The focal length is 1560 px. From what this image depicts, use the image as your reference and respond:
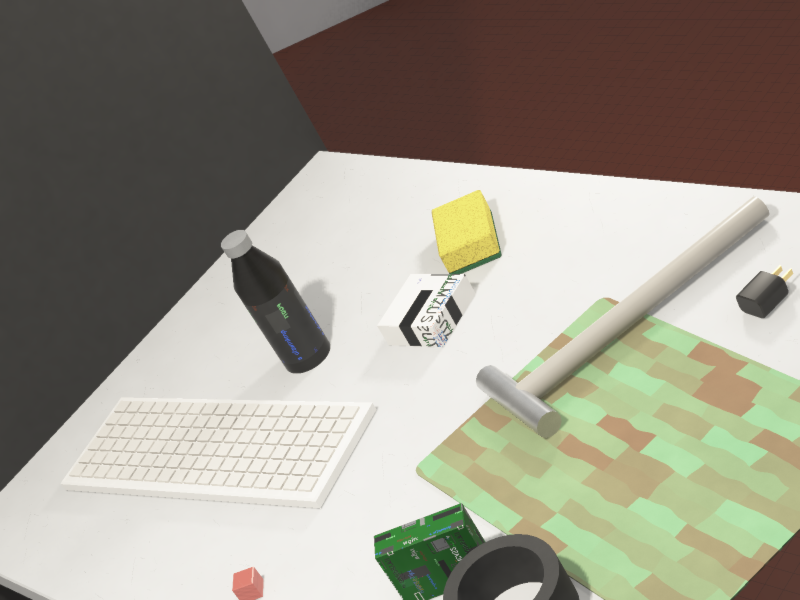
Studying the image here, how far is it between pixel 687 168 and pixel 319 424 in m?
1.37

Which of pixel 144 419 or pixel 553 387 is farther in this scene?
pixel 144 419

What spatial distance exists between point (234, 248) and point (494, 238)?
11.24 inches

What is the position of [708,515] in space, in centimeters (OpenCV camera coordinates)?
(25.4, 17.8, 128.4)

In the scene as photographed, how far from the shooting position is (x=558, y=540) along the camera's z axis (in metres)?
1.33

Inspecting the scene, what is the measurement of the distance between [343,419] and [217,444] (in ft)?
0.48

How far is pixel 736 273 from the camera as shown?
150.0 centimetres

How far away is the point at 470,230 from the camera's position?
66.49 inches

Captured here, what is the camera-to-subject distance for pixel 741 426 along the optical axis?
134.3cm

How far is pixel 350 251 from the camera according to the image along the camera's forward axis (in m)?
1.83

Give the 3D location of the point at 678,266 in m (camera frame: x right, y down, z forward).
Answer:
(0.269, -0.032, 1.503)

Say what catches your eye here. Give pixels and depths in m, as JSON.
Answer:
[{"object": "bottle", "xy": [275, 305], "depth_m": 1.633}, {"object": "cube", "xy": [248, 584], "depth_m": 1.436}]

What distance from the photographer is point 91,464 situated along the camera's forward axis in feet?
5.59

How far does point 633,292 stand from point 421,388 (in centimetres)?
23.8

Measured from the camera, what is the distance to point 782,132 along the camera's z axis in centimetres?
271.8

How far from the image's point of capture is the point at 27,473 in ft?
5.82

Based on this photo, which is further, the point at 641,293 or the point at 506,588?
the point at 641,293

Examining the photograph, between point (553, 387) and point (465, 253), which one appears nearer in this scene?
point (553, 387)
